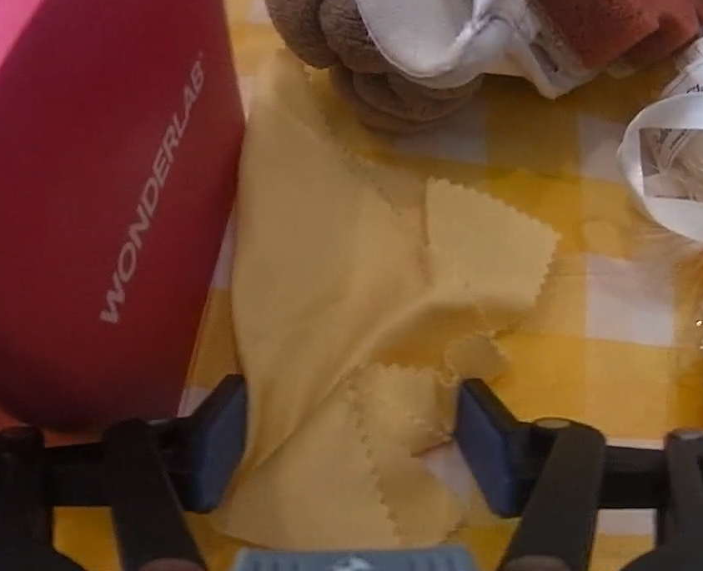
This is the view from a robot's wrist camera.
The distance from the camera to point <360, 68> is 16.5 cm.
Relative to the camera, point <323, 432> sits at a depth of 15.8 cm.
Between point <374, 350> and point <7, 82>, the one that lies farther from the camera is point <374, 350>.
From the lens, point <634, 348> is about 17.0 cm away.
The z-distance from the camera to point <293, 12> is 15.9 cm.
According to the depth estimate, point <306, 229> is 18.1 cm from the camera.
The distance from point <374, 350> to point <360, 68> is 7.7 cm.
